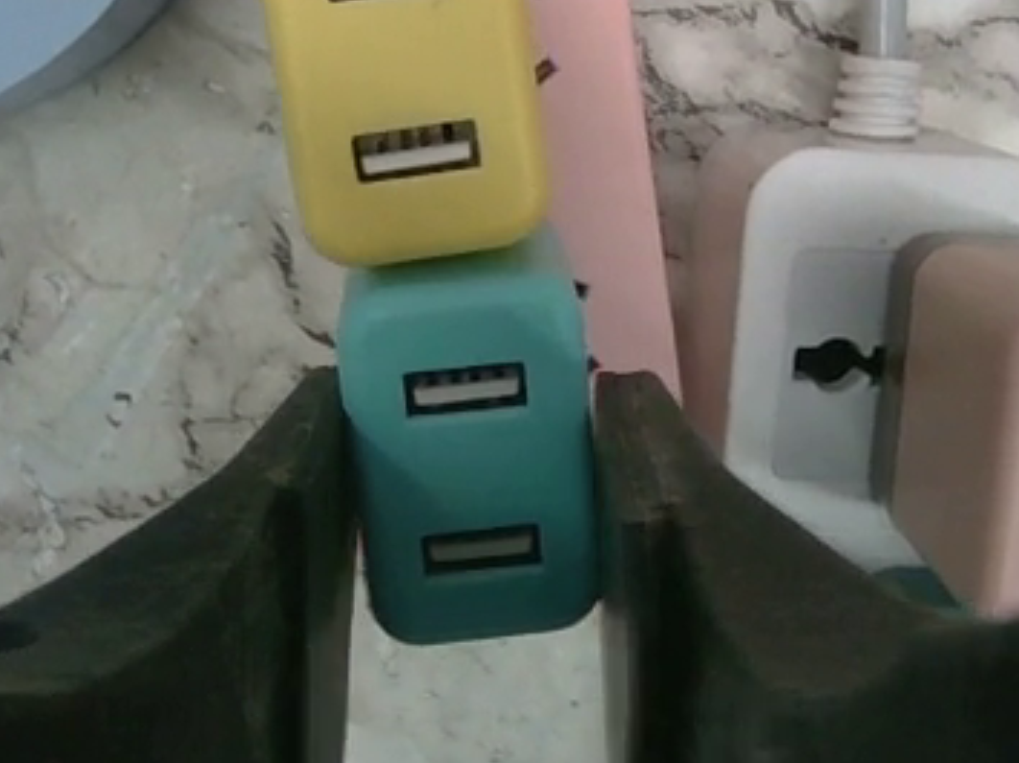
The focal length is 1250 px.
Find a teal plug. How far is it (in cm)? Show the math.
Pixel: (462, 326)
Edge pixels: (449, 261), (499, 635)
Size in pixels = √((499 - 449)² + (635 - 261)²) = 377 px
Physical size ≈ 4.1 cm
Depth = focal length · physical size / size in pixels = 1250 · 4.1 / 377 = 13.6 cm
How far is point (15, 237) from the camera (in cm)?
19.3
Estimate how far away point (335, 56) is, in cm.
12.1
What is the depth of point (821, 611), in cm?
7.7
